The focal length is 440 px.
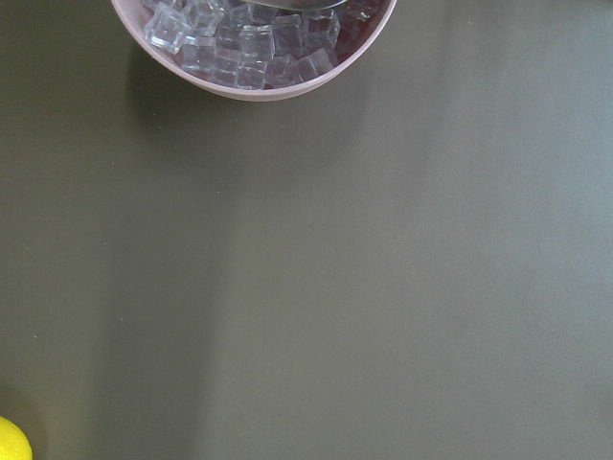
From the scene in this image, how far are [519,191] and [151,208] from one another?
0.32 meters

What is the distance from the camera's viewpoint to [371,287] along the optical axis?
38.5 centimetres

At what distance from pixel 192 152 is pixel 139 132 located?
4.8cm

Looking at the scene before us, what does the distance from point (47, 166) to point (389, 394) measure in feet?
1.15

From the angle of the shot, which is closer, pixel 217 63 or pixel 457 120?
pixel 217 63

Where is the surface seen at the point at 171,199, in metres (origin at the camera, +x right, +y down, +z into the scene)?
(-0.116, -0.025, 0.377)

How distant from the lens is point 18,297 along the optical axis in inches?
14.51

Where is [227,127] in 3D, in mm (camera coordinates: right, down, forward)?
(-69, -87, 382)

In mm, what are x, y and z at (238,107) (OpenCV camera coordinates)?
(-59, -104, 383)

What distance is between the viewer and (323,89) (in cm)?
38.7

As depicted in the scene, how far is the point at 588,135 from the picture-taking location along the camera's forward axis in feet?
1.31

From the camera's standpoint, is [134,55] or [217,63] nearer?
[217,63]

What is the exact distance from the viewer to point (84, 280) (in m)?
0.37

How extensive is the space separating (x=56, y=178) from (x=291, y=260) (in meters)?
0.21

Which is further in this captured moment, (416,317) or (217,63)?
(416,317)

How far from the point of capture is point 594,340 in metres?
0.40

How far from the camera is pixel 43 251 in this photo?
1.215ft

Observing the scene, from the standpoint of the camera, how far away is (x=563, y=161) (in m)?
0.40

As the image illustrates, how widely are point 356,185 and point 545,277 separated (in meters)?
0.19

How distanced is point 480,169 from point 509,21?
13.7 centimetres

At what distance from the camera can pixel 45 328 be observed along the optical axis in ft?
1.21
